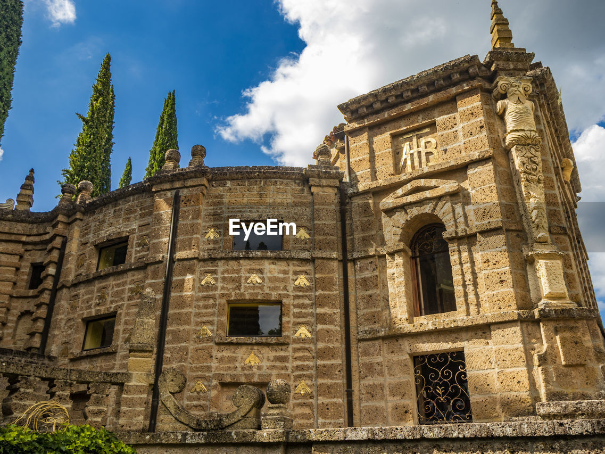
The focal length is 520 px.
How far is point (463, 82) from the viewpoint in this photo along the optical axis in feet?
40.5

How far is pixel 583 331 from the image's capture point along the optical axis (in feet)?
31.3

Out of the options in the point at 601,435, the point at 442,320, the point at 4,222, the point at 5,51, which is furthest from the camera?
the point at 5,51

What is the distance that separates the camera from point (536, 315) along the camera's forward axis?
979 cm

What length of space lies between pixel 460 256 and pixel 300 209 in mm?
4210

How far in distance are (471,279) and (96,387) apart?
291 inches

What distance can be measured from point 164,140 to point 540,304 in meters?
21.5

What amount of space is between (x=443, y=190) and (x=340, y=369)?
4.61 m

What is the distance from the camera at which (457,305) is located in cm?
1081

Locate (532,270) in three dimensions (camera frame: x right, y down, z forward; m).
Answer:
(4.60, 0.86, 10.35)

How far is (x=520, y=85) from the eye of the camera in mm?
11775

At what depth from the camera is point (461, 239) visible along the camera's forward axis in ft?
37.0

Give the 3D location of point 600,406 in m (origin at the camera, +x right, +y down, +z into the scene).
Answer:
(4.45, 2.68, 7.71)

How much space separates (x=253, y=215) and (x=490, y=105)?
249 inches

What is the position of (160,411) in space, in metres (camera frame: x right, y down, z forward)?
(-2.04, 2.66, 7.61)

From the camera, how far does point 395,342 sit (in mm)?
11252

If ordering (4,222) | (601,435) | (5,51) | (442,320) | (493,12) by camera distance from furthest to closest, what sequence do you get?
(5,51)
(4,222)
(493,12)
(442,320)
(601,435)

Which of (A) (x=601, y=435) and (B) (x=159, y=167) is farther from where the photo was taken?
(B) (x=159, y=167)

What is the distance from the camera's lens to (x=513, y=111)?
1150cm

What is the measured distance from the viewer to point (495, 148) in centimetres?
1166

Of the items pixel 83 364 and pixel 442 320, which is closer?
pixel 442 320

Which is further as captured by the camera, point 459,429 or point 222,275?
point 222,275

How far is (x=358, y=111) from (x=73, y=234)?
9028 millimetres
